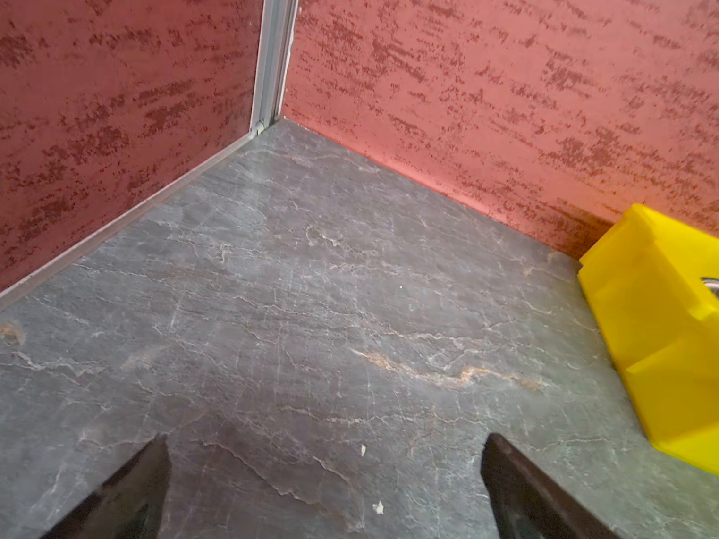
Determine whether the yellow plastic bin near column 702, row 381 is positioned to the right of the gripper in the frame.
yep
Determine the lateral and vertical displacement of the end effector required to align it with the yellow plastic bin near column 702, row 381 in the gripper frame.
29.1 cm right, 9.4 cm down
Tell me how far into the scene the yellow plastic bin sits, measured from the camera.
about 24.6 cm
